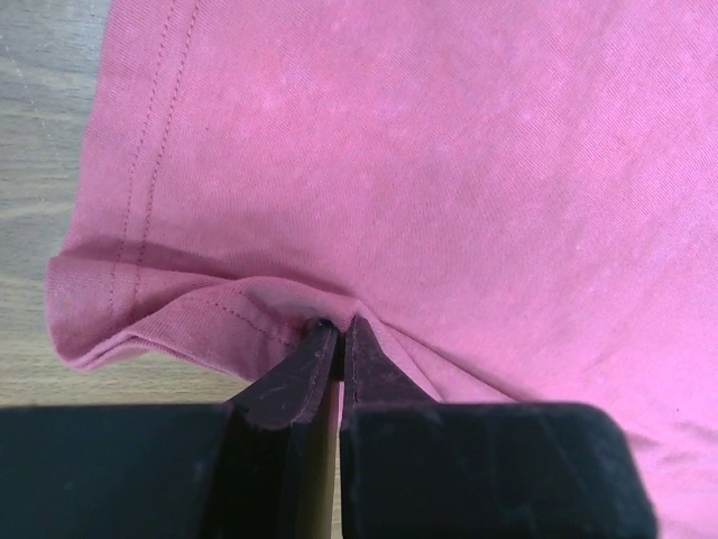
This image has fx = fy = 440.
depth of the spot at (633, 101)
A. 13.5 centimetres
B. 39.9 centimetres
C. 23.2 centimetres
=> A.
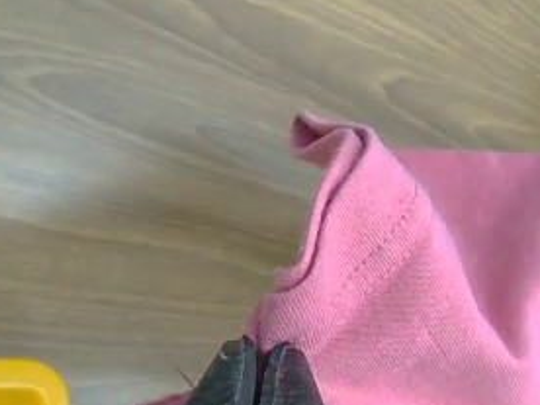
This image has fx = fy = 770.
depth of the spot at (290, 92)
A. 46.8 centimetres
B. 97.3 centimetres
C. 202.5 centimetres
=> A.
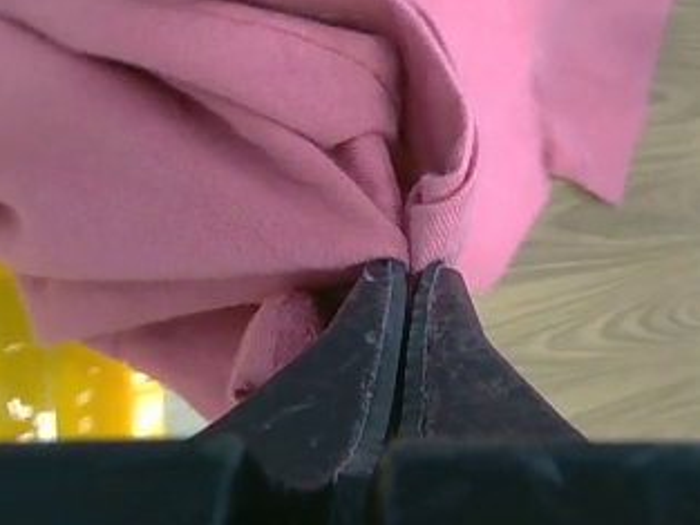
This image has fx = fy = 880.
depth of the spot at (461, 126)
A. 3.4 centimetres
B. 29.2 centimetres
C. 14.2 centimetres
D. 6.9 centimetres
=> C.
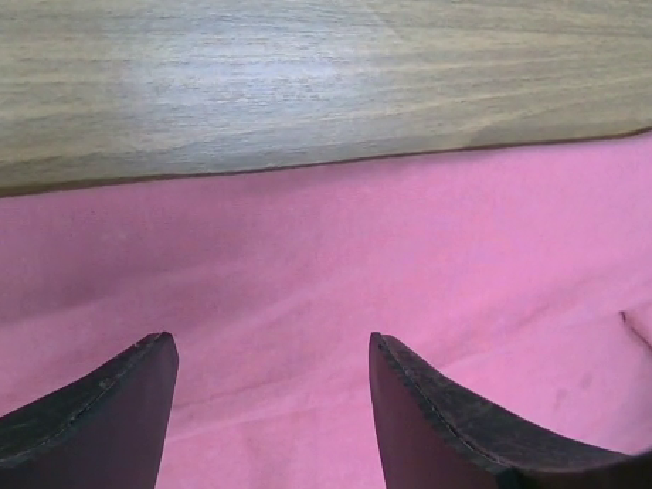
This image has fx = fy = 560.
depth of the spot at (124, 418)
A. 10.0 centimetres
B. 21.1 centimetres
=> A.
